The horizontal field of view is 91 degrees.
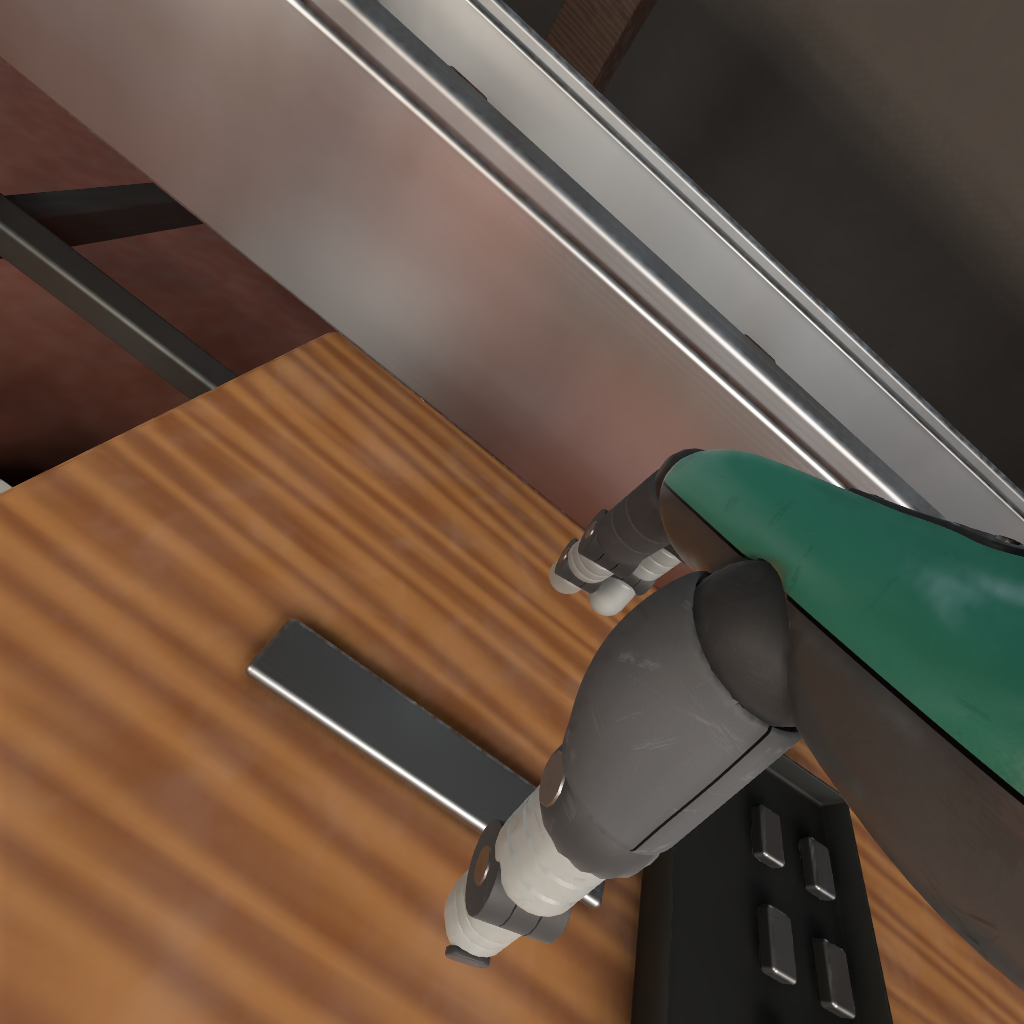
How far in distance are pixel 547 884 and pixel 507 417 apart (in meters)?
0.641

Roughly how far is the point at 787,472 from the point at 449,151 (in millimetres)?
600

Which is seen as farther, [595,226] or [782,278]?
[782,278]

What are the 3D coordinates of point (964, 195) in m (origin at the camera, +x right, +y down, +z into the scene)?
(2.633, -1.841, 2.913)

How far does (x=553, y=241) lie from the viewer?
566 millimetres

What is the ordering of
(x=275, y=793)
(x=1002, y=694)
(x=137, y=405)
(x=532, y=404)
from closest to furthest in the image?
(x=1002, y=694), (x=275, y=793), (x=532, y=404), (x=137, y=405)

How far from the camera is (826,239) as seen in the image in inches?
127.64

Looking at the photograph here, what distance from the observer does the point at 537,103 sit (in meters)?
1.255

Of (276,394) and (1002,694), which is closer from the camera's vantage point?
(1002,694)

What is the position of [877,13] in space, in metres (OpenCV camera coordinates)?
(1.925, -2.626, 2.637)

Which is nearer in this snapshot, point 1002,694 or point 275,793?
point 1002,694

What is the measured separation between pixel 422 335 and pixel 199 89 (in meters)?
0.377

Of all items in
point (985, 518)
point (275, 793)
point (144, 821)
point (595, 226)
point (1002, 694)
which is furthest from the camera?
point (985, 518)

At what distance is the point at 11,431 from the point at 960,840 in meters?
1.363

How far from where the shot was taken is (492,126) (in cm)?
51.8

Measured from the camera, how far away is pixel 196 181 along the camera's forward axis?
2.212 feet

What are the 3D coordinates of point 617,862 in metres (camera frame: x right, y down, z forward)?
(0.022, 0.075, 0.107)

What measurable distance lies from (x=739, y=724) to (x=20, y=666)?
0.857 feet

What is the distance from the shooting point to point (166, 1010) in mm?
171

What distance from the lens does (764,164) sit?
3.135 m

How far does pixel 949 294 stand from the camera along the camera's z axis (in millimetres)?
3189

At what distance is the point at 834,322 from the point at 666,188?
0.550 meters

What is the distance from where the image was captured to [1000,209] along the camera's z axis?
113.98 inches
